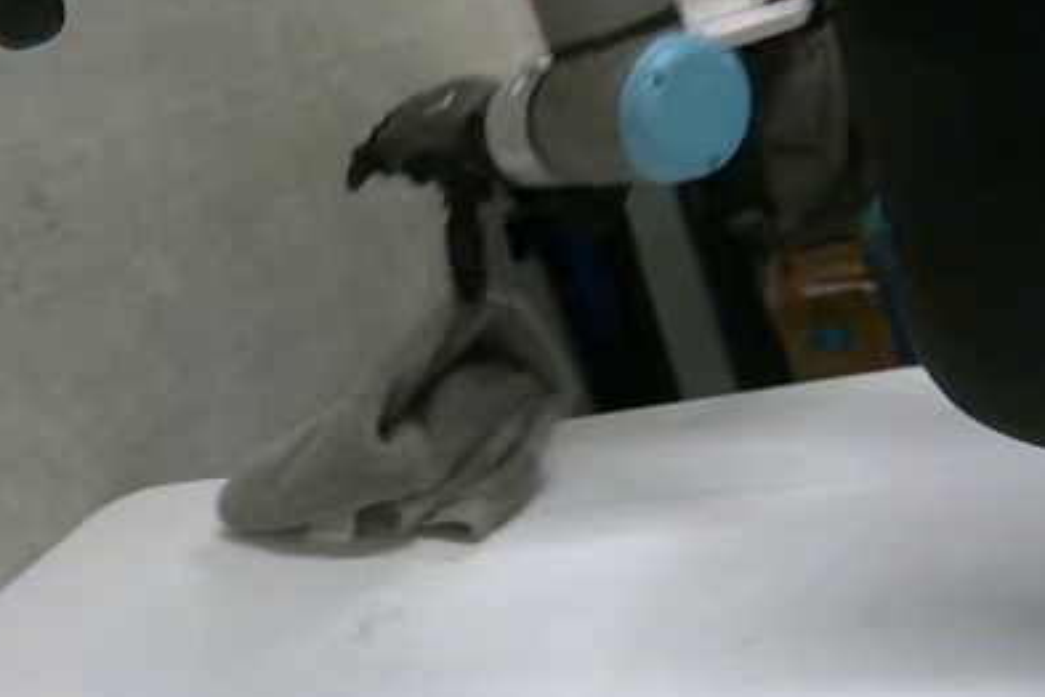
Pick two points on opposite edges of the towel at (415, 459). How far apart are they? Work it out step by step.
Physical size ≈ 20.0 cm
Edge pixels: (316, 542), (556, 344)
Size in pixels = √((556 - 316)² + (542 - 344)²) = 311 px
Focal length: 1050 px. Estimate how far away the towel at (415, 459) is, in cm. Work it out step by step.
Distance from the camera = focal length · physical size / size in pixels = 1050 · 20.0 / 311 = 67.5 cm
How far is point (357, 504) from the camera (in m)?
0.631
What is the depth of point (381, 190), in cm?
150.9
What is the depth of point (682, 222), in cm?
170.3
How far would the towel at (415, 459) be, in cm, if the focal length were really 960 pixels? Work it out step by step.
Distance from the camera = focal length · physical size / size in pixels = 960 · 20.0 / 311 = 61.7 cm
